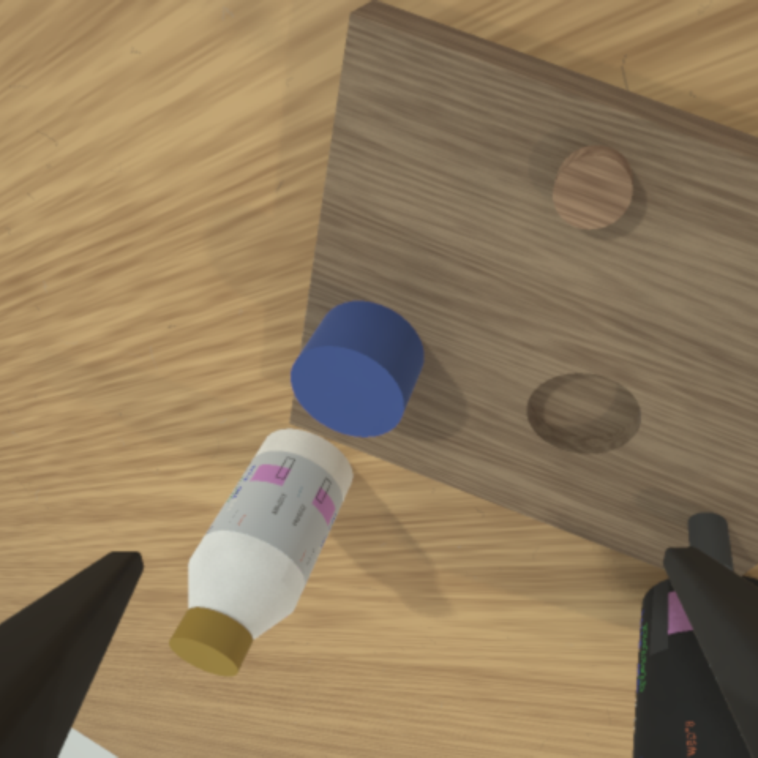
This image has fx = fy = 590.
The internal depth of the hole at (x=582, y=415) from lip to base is 1 centimeter.
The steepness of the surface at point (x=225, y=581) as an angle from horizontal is 60 deg.
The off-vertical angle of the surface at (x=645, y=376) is 90 deg.
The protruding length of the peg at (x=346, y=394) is 3 centimeters.
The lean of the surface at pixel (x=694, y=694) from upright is 3 deg.
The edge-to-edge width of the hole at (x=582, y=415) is 4 centimeters.
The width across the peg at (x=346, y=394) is 4 centimeters.
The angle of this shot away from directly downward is 45 deg.
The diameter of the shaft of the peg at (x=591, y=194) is 2 centimeters.
